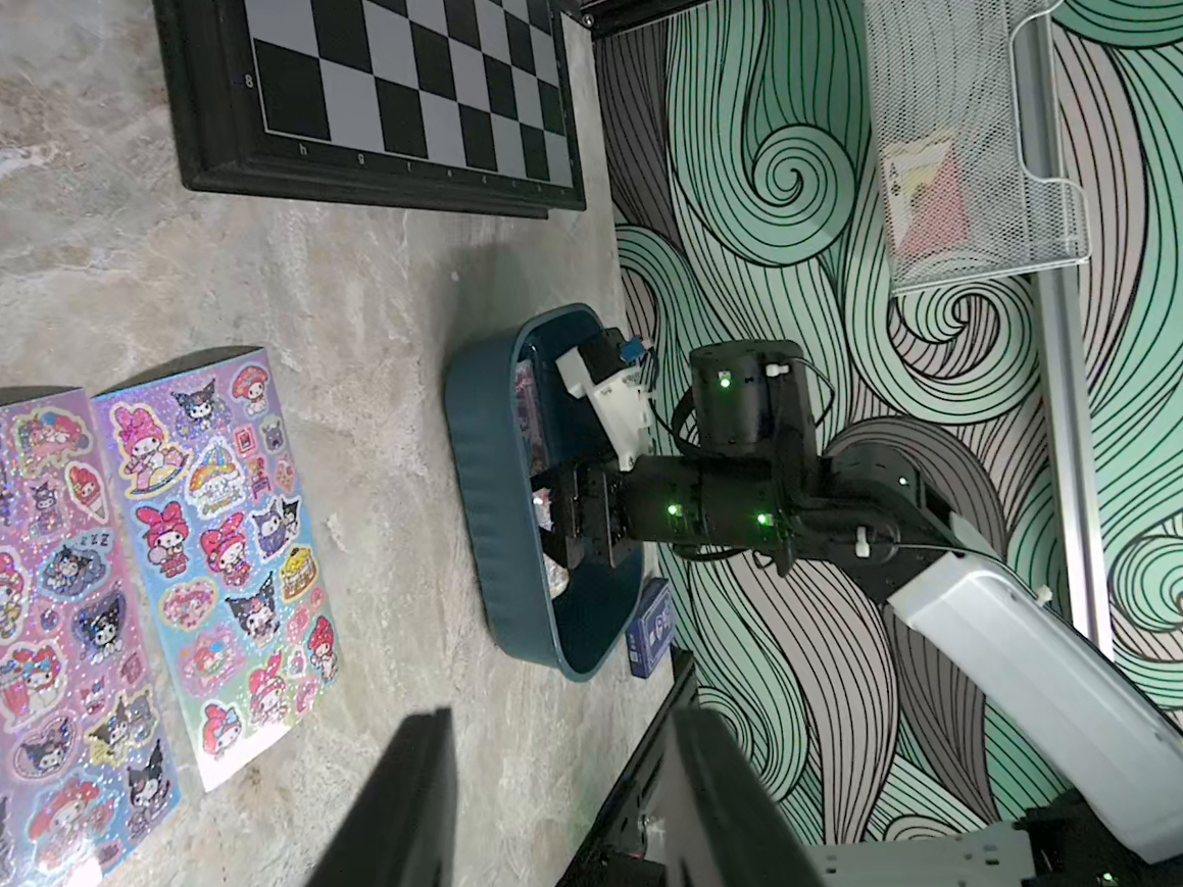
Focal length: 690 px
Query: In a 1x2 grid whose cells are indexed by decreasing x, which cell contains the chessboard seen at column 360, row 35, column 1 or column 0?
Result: column 1
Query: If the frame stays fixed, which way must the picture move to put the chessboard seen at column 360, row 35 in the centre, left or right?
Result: right
